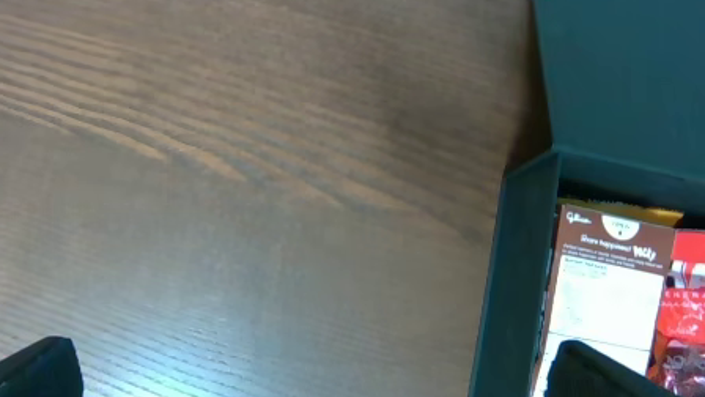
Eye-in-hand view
**In this picture, how far from the camera is pixel (x=18, y=155)? Report lengths in cm. Round it. Tell me briefly.**
Depth: 36 cm.

**In this picture, how far from the camera is pixel (x=145, y=140)? Report lengths in cm. Round it. Tell me briefly.**
Depth: 37 cm.

**In this picture, how far from the camera is pixel (x=8, y=177)? Report lengths in cm. Round it. Tell me briefly.**
Depth: 36 cm.

**In this picture, how far from the camera is pixel (x=243, y=30)? Report lengths in cm. Round it. Tell me briefly.**
Depth: 39 cm.

**In this picture, how far from the camera is pixel (x=524, y=129)? Report lengths in cm. Round it. Tell me briefly.**
Depth: 40 cm.

**In this picture, how far from the camera is pixel (x=279, y=352)? Report lengths in cm. Round it. Tell me briefly.**
Depth: 36 cm.

**Give the depth of pixel (x=392, y=333) relative to the camera. Report lengths in cm. Round it. Tell me briefly.**
Depth: 36 cm.

**How much is the distance from pixel (x=392, y=333) to pixel (x=243, y=30)? Report lengths in cm. Round it. Answer in a sentence.**
That's roughly 25 cm.

